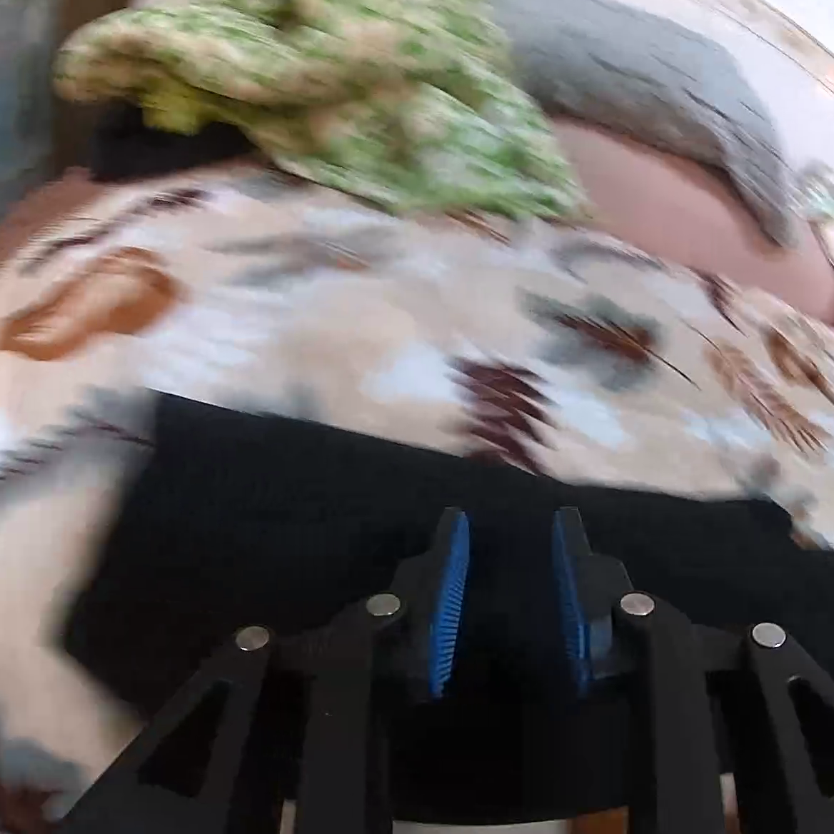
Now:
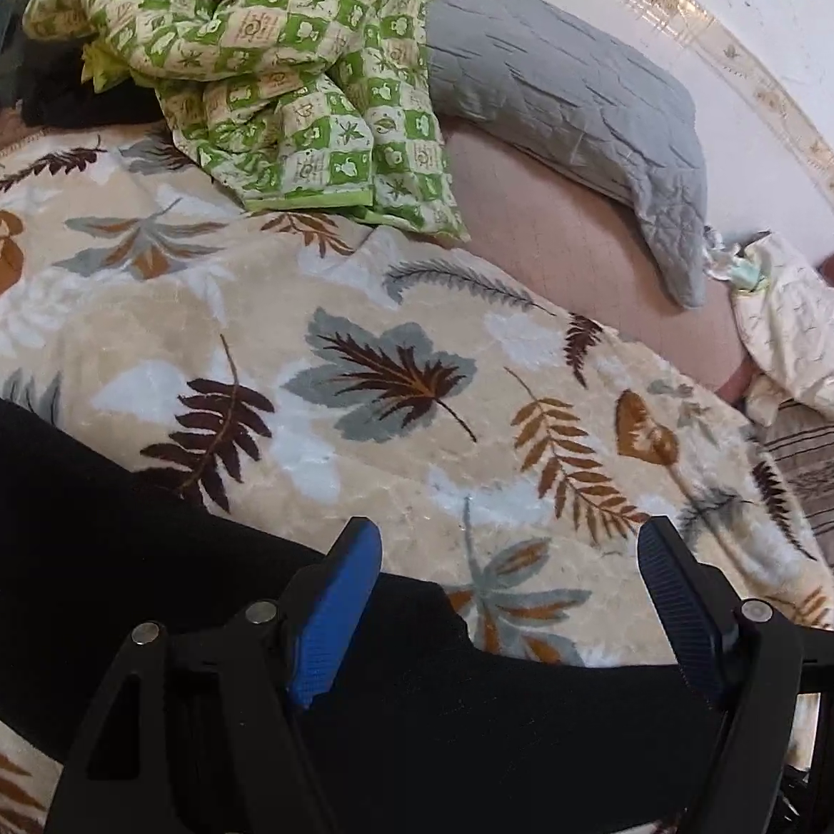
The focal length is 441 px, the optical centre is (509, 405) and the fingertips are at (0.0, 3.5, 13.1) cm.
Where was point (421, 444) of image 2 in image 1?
[661, 389]
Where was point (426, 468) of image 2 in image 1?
[675, 408]
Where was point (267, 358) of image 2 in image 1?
[505, 337]
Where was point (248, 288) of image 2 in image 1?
[452, 280]
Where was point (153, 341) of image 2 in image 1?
[398, 336]
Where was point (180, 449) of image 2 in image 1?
[482, 427]
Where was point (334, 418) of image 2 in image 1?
[590, 379]
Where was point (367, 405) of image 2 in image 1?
[606, 364]
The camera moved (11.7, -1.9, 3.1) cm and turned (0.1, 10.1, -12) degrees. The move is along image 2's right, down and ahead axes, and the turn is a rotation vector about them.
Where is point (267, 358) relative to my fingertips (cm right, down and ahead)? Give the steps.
Match in image 1: (505, 337)
Lens distortion: too large to triangulate
Estimated depth ≈ 26.2 cm
Right of the camera ≈ -16.2 cm
Down from the camera ≈ -3.2 cm
Offset = (right, down, depth) − fingertips = (-16.2, -3.2, 26.2) − (0.0, 3.5, 13.1) = (-16.2, -6.7, 13.1) cm
Between the fingers? no
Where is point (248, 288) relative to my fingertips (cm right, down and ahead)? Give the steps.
Match in image 1: (452, 280)
Lens distortion: too large to triangulate
Estimated depth ≈ 27.2 cm
Right of the camera ≈ -19.0 cm
Down from the camera ≈ -8.5 cm
Offset = (right, down, depth) − fingertips = (-19.0, -8.5, 27.2) − (0.0, 3.5, 13.1) = (-19.0, -12.0, 14.1) cm
Between the fingers? no
